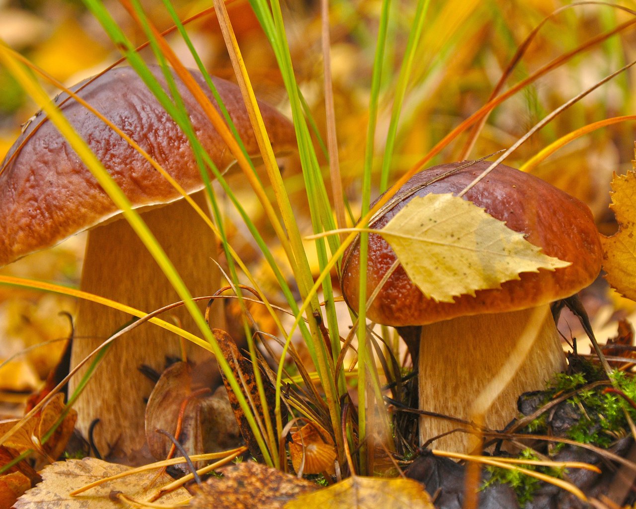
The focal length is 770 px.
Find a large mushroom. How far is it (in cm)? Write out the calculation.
Pixel: (491, 311)
Endpoints: (422, 441), (526, 174)
Size in pixels = √((526 - 422)² + (441 - 174)²) = 287 px
Physical size ≈ 6.9 cm
Distance from the camera = focal length × physical size / size in pixels = 770 × 6.9 / 287 = 18.5 cm
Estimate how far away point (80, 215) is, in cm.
20.7
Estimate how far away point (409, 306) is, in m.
0.17
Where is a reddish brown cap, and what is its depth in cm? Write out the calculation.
Pixel: (505, 205)
Endpoints: (341, 281), (593, 220)
Size in pixels = √((593 - 341)² + (281 - 220)²) = 259 px
Physical size ≈ 6.0 cm
Distance from the camera = focal length × physical size / size in pixels = 770 × 6.0 / 259 = 17.8 cm
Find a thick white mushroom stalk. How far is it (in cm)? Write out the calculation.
Pixel: (483, 371)
Endpoints: (420, 423), (551, 316)
Size in pixels = √((551 - 420)² + (423 - 316)²) = 169 px
Physical size ≈ 4.2 cm
Distance from the camera = focal length × physical size / size in pixels = 770 × 4.2 / 169 = 19.1 cm
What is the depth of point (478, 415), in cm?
18.4
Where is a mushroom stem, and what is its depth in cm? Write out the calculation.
Pixel: (144, 342)
Endpoints: (100, 453), (173, 203)
Size in pixels = √((173 - 100)² + (453 - 203)²) = 260 px
Physical size ≈ 8.5 cm
Distance from the camera = focal length × physical size / size in pixels = 770 × 8.5 / 260 = 25.2 cm
